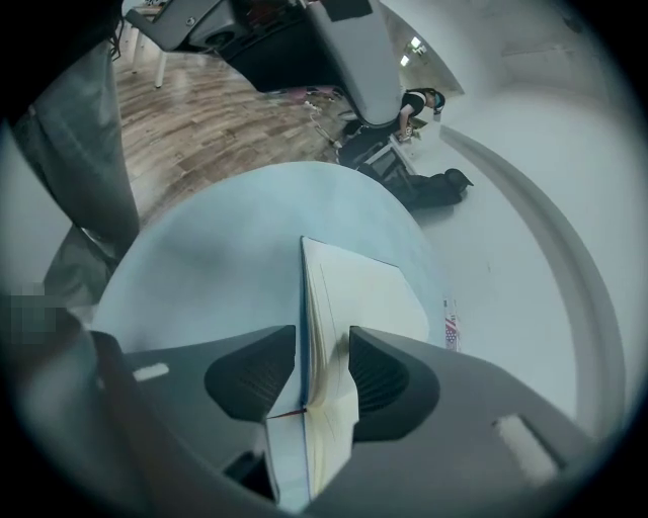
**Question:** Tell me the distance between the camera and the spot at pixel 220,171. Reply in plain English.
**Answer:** The spot at pixel 220,171 has a depth from the camera of 83.7 centimeters.

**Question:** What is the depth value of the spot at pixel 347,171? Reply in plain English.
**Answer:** The camera is separated from the spot at pixel 347,171 by 28.4 centimeters.

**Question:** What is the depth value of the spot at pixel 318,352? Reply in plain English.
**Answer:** The depth of the spot at pixel 318,352 is 12.2 centimeters.

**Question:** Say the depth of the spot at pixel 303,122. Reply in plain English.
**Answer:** The distance between the lens and the spot at pixel 303,122 is 172.8 centimeters.

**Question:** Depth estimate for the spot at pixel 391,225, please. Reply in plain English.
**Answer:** The spot at pixel 391,225 is at a depth of 33.2 centimeters.

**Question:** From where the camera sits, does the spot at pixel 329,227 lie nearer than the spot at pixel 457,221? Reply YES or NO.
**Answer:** YES

